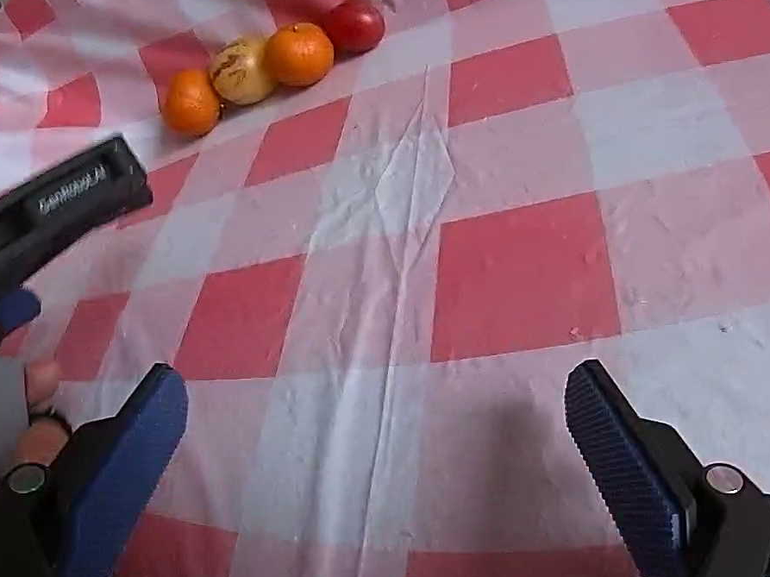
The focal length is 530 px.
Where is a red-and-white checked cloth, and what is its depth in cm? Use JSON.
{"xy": [708, 102], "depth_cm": 16.9}
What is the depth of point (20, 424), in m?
0.139
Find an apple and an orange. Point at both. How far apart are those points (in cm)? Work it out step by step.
Apple: at (353, 24), depth ≈ 30.4 cm
Orange: at (300, 55), depth ≈ 30.0 cm
Offset in the image plane ≈ 3.8 cm
Depth offset = 30.4 - 30.0 = 0.4 cm
Straight-line distance = √(offset in the image plane² + depth offset²) = √(3.8² + 0.4²) = 3.8 cm
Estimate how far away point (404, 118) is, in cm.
24.8
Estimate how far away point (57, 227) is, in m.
0.153
